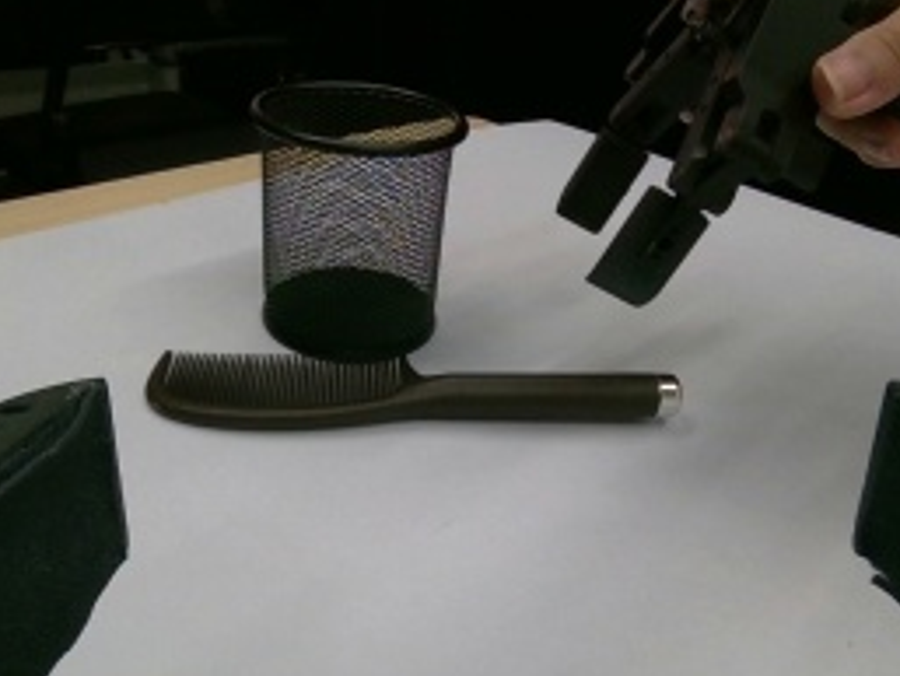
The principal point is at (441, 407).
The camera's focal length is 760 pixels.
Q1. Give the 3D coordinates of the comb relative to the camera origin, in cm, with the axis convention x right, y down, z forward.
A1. -9.3, -0.7, 30.9

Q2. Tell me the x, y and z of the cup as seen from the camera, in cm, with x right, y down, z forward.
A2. -2.9, -4.8, 32.7

